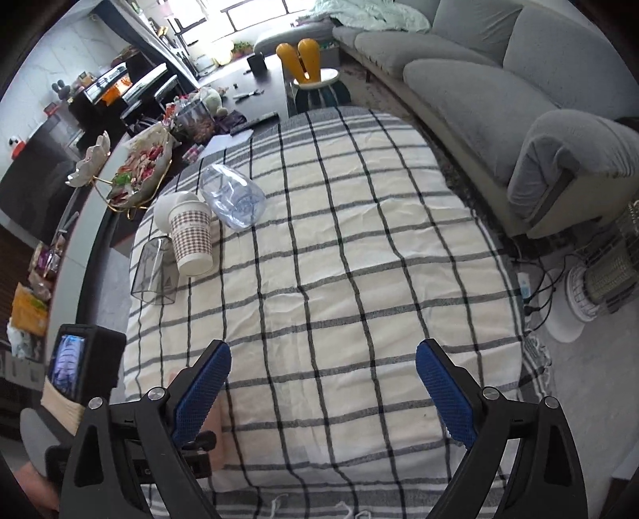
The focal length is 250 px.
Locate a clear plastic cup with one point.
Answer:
(234, 200)

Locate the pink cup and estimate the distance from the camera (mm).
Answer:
(216, 456), 210 mm

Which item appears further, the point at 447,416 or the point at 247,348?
the point at 247,348

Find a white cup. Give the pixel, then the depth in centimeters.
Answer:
(166,212), 31.4 centimeters

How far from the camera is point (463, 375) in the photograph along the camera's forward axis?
0.253 ft

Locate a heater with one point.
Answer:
(603,280)

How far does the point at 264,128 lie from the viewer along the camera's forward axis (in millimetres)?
599

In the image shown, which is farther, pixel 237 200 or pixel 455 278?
pixel 237 200

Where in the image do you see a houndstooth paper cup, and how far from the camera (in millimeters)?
[192, 244], 289 millimeters

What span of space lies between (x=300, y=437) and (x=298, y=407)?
3.4cm

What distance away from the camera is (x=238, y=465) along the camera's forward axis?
0.21 metres

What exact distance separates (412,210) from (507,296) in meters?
0.16

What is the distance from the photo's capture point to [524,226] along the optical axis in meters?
0.48

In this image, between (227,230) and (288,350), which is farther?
(227,230)

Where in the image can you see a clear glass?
(154, 276)

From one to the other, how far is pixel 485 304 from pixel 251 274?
284mm

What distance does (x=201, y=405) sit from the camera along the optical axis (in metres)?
0.08

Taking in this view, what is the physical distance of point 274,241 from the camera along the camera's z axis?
32.0 cm

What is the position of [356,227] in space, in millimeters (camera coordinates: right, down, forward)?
(41, -59, 300)

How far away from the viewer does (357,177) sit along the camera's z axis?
33.2 cm

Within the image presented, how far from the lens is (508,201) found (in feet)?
1.66

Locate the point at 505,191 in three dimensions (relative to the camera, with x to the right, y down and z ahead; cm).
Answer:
(49.1, -22.6, 50.1)

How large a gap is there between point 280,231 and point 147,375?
0.991 feet
